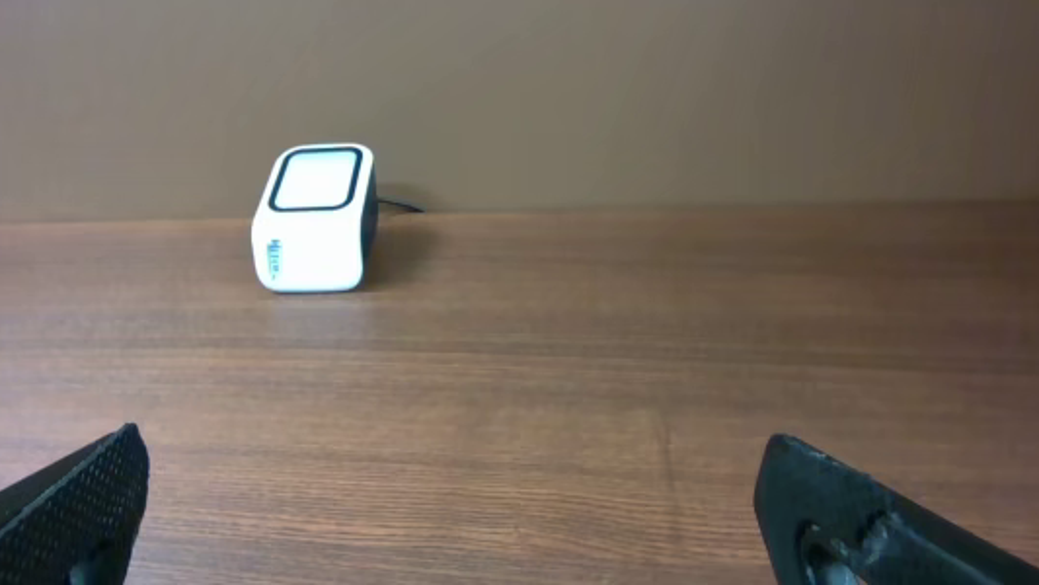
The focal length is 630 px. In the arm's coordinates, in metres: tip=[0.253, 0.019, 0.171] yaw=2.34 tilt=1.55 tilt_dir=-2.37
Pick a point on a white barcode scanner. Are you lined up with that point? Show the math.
White barcode scanner: pixel (312, 227)
Going straight down, the gripper lands: below the picture
Offset right in the picture ≈ -0.122 m
Offset up in the picture ≈ 0.376 m
Picture right, in the arm's axes = (cos(yaw), sin(yaw)) = (cos(2.34), sin(2.34)) = (-0.696, 0.718)
Picture up, in the arm's axes = (-sin(yaw), cos(yaw)) = (-0.718, -0.696)
Move = offset right × picture right + offset up × picture up = -0.122 × (-0.696, 0.718) + 0.376 × (-0.718, -0.696) = (-0.185, -0.349) m
New position = tip + move = (0.253, 0.019) + (-0.185, -0.349) = (0.068, -0.330) m
Length of the move = √((-0.185)² + (-0.349)²) = 0.395 m
Lined up (within 0.02 m)? 0.395 ≥ 0.02, so no
